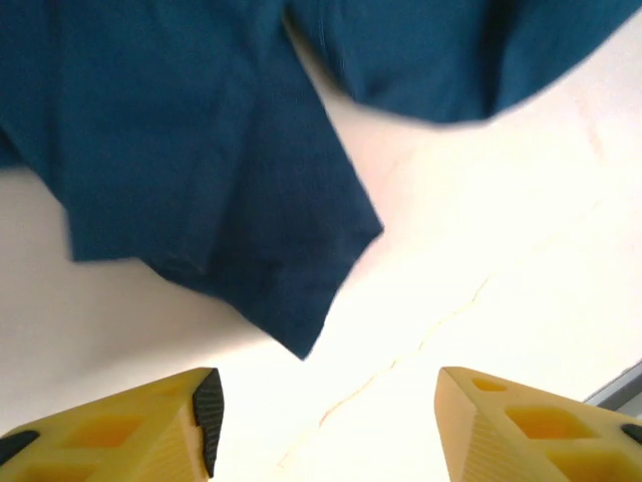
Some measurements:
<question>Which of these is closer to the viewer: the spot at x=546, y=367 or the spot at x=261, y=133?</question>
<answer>Should be the spot at x=261, y=133.</answer>
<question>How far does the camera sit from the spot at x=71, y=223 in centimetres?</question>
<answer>About 10.7 cm.</answer>
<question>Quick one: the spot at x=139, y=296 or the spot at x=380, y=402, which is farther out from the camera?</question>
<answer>The spot at x=380, y=402, I'd say.</answer>
